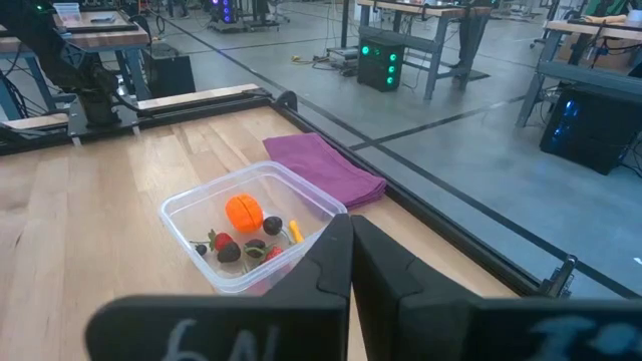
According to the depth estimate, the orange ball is 16 inches from the camera.
